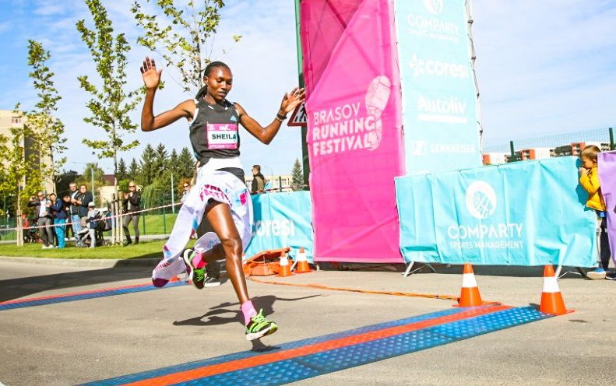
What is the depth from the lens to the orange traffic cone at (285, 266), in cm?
1047.7
